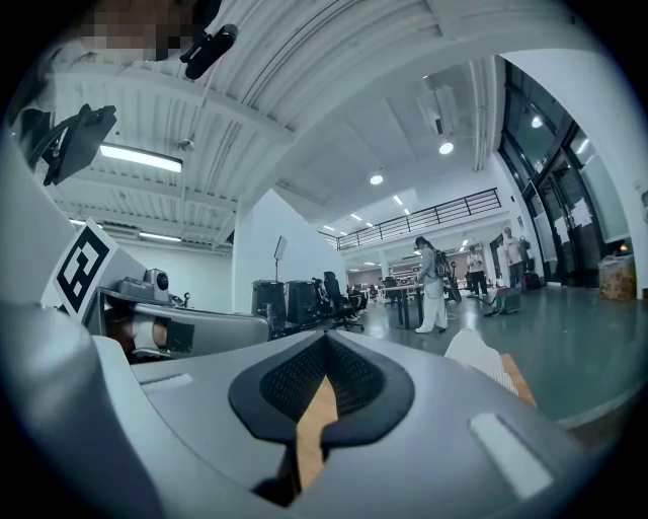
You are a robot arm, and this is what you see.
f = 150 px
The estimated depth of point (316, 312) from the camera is 3357mm.
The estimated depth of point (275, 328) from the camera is 1088mm.
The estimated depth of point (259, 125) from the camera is 1166mm.
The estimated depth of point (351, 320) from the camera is 3086mm.
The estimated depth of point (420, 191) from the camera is 4950mm.
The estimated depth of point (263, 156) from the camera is 1753mm.
